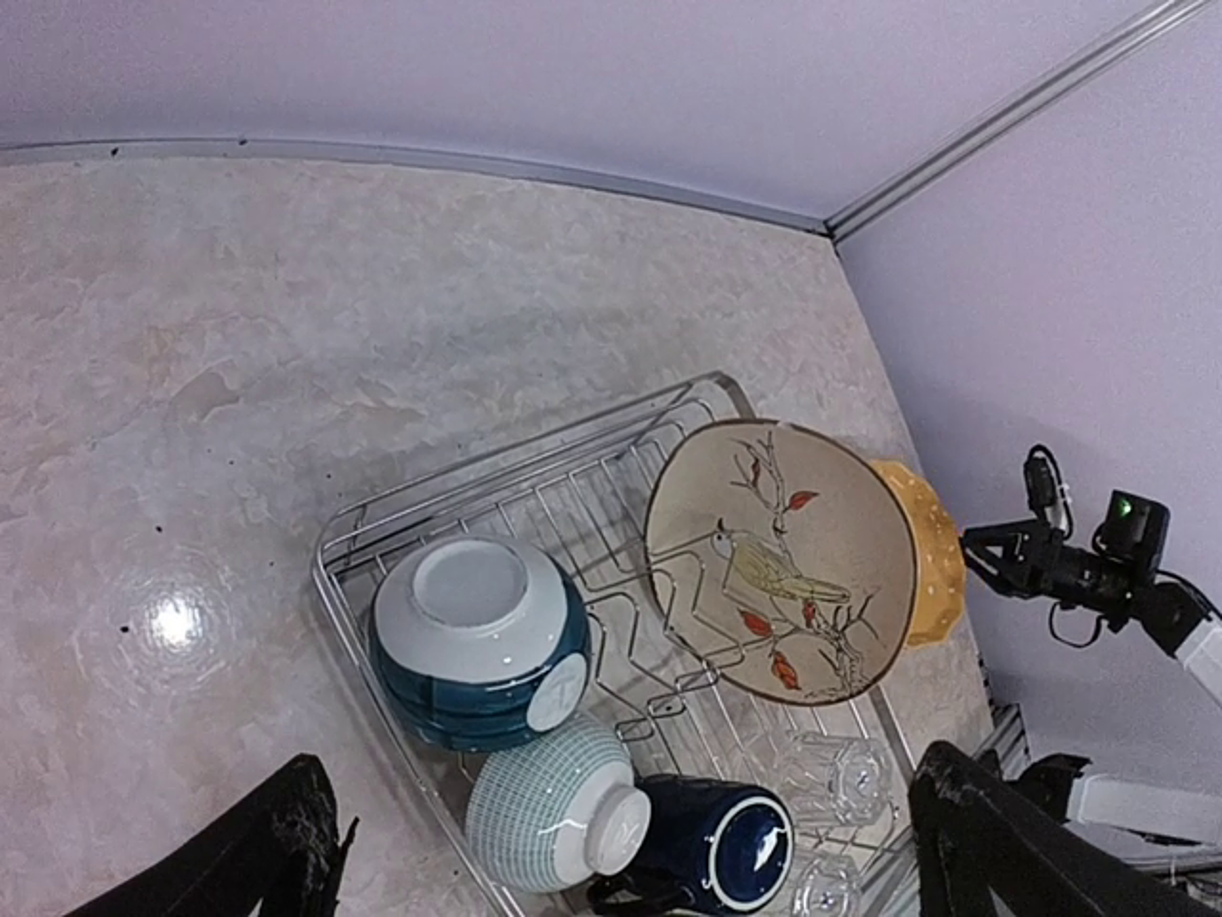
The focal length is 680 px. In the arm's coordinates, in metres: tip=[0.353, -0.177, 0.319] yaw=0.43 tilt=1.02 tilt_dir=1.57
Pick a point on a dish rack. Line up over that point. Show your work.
Dish rack: at (569, 488)
Going straight down, the gripper lands at: (306, 747)
Error right in the picture ≈ 0.167 m
Error up in the picture ≈ 0.192 m
Picture right, in the arm's axes = (cos(yaw), sin(yaw)) = (cos(0.43), sin(0.43)) = (0.909, 0.417)
Picture up, in the arm's axes = (-sin(yaw), cos(yaw)) = (-0.417, 0.909)
Move = error right × picture right + error up × picture up = 0.167 × (0.909, 0.417) + 0.192 × (-0.417, 0.909) = (0.072, 0.244) m
Goal = tip + move = (0.353, -0.177) + (0.072, 0.244) = (0.425, 0.067) m
Distance to move = √(0.072² + 0.244²) = 0.254 m
Lined up before the move (within 0.02 m)? 0.254 ≥ 0.02, so no
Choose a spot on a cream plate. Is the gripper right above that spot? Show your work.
Cream plate: at (778, 539)
Going straight down, the gripper lands at: (306, 747)
Error right in the picture ≈ 0.257 m
Error up in the picture ≈ 0.135 m
Picture right, in the arm's axes = (cos(yaw), sin(yaw)) = (cos(0.43), sin(0.43)) = (0.909, 0.417)
Picture up, in the arm's axes = (-sin(yaw), cos(yaw)) = (-0.417, 0.909)
Move = error right × picture right + error up × picture up = 0.257 × (0.909, 0.417) + 0.135 × (-0.417, 0.909) = (0.177, 0.230) m
Goal = tip + move = (0.353, -0.177) + (0.177, 0.230) = (0.530, 0.053) m
Distance to move = √(0.177² + 0.230²) = 0.290 m
Lined up (within 0.02 m)? 0.290 ≥ 0.02, so no
